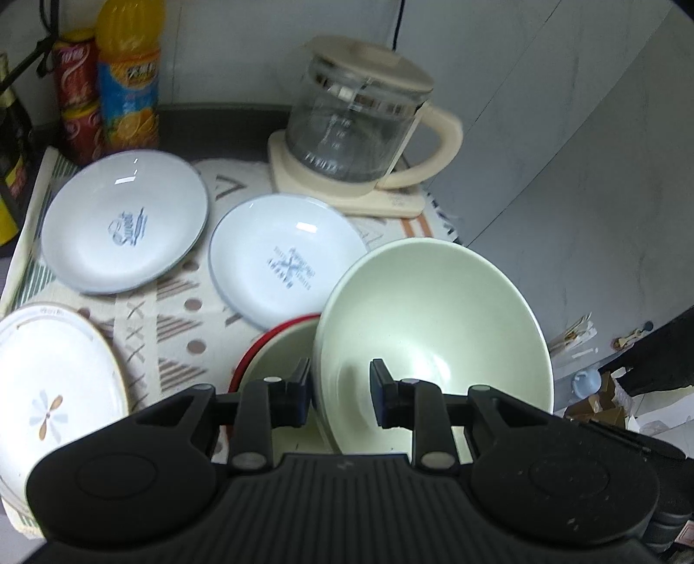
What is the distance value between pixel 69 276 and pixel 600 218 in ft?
3.541

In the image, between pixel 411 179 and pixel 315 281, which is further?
pixel 411 179

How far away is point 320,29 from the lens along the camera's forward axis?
0.342m

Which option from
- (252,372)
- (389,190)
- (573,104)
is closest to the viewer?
(252,372)

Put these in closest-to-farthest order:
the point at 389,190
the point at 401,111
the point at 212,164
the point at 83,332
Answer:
the point at 83,332 → the point at 401,111 → the point at 212,164 → the point at 389,190

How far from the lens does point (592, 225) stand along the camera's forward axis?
68.9 cm

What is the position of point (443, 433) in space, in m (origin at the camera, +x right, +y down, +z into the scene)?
(0.024, 0.035, 0.071)

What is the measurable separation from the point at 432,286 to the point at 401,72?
251 millimetres

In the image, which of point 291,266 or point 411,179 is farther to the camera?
point 411,179

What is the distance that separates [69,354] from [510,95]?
0.828 metres

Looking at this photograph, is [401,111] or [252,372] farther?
[401,111]

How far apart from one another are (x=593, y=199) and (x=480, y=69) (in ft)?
1.679

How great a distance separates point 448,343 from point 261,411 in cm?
16.1

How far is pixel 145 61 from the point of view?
23.8cm

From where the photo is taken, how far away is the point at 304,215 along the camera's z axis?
37.4 centimetres

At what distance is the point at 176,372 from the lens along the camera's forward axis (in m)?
0.258

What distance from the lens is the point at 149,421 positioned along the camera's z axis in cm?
7.1

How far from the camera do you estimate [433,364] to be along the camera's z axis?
213 mm

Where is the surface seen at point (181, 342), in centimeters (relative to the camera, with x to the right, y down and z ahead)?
(-15.1, 5.0, 27.2)

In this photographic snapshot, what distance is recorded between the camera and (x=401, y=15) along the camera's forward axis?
0.327 meters

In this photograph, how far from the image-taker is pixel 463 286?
0.199m

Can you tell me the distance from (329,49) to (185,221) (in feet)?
0.797

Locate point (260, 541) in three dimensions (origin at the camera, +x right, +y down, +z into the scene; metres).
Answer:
(-0.013, 0.040, 0.038)
